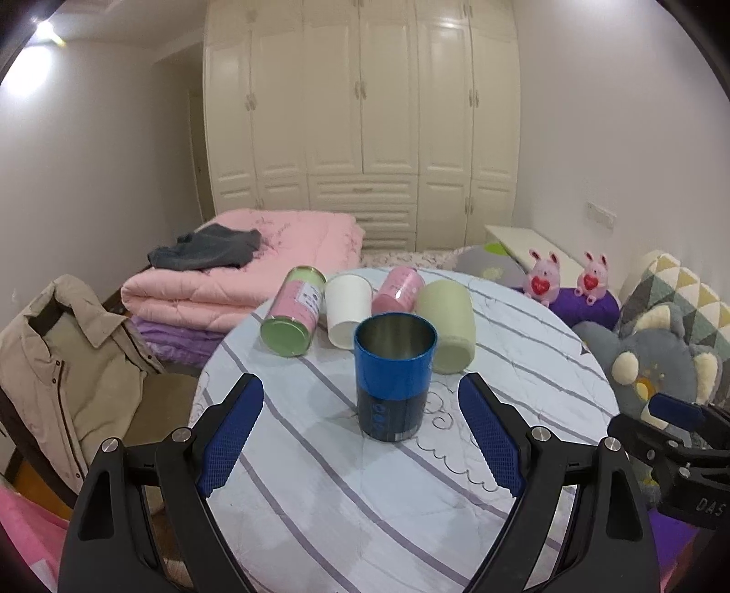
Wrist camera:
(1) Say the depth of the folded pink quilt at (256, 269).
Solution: The camera is 94.2 centimetres from the folded pink quilt at (256, 269).
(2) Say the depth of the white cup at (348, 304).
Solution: The camera is 35.2 centimetres from the white cup at (348, 304).
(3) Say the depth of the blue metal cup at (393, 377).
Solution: The camera is 19.8 centimetres from the blue metal cup at (393, 377).
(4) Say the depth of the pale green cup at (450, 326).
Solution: The camera is 30.2 centimetres from the pale green cup at (450, 326).
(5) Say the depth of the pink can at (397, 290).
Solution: The camera is 37.9 centimetres from the pink can at (397, 290).
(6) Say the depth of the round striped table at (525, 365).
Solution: The camera is 31.4 centimetres from the round striped table at (525, 365).
